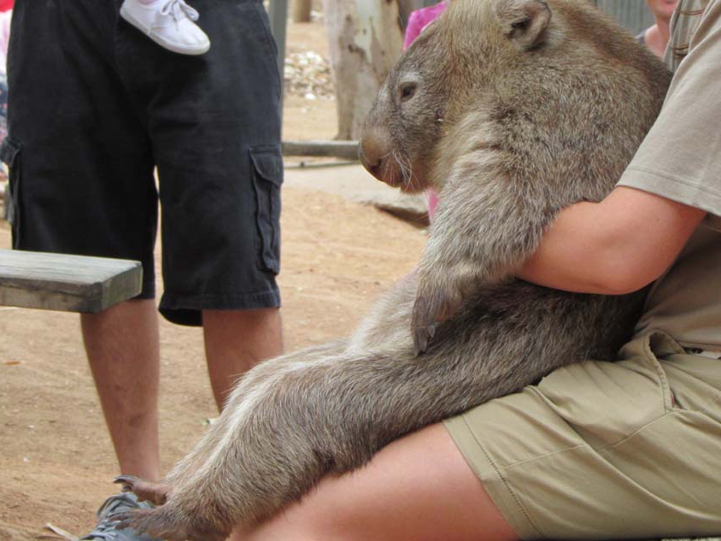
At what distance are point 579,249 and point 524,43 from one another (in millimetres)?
606

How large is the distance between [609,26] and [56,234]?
5.95 ft

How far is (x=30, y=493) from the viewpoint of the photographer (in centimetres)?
385

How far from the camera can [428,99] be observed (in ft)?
8.56

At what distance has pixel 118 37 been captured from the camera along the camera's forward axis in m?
3.31

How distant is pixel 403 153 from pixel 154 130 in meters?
0.99

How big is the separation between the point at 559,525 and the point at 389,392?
40 cm

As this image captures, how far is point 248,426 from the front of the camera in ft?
7.30

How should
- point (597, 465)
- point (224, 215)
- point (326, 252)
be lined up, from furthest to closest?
point (326, 252), point (224, 215), point (597, 465)

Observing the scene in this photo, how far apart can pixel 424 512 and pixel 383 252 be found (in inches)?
241

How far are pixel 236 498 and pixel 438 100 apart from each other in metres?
1.00

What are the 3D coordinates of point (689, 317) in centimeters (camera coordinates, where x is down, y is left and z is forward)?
(8, -59, 205)

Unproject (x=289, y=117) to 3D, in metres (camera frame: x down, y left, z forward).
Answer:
(-2.09, 0.98, 15.71)

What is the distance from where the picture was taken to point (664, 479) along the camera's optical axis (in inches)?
77.8

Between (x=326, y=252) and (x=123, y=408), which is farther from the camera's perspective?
(x=326, y=252)

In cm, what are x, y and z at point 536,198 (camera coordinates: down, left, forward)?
(-13, -33, 214)

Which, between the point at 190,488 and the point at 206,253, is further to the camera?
the point at 206,253

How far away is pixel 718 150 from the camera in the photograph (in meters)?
1.86

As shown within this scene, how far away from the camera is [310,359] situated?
2.50 metres

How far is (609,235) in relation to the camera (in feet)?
6.39

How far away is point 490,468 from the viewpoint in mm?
2004

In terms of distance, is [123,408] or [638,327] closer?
[638,327]

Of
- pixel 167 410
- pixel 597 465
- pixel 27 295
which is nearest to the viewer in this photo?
pixel 597 465
